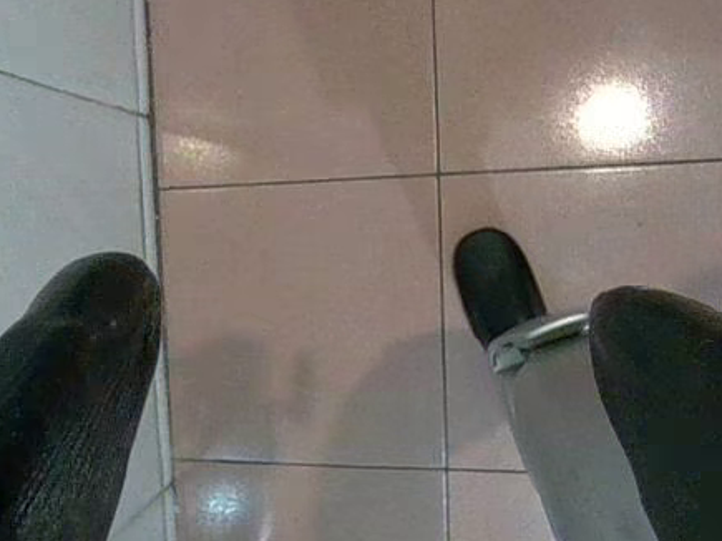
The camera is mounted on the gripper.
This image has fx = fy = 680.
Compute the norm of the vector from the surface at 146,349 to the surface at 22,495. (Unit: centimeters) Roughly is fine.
Roughly 4 centimeters in a straight line.
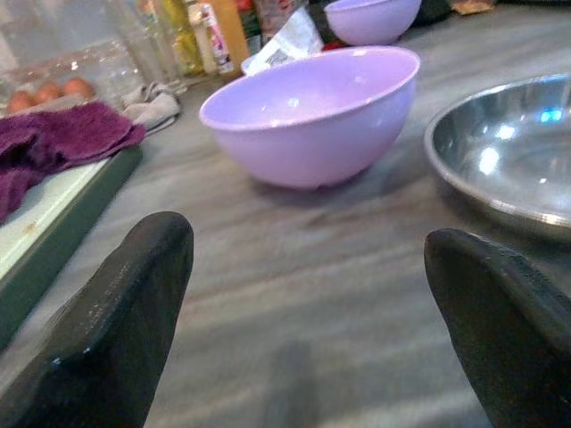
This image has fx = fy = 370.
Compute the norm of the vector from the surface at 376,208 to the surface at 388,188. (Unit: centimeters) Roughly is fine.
Roughly 2 centimeters in a straight line.
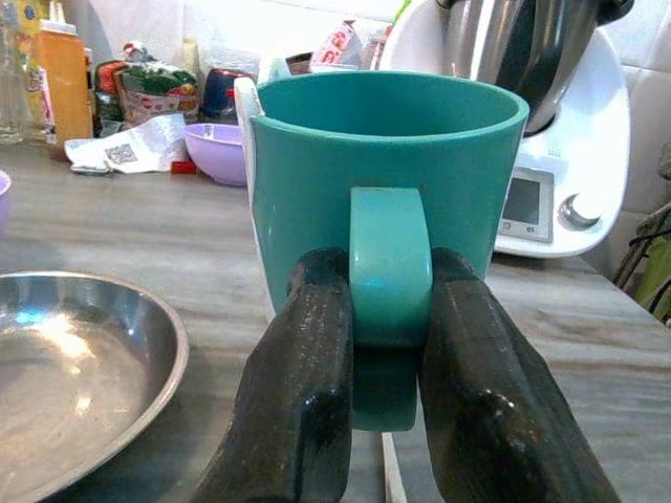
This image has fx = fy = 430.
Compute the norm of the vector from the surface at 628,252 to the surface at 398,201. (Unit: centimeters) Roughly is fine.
Roughly 83 centimeters in a straight line.
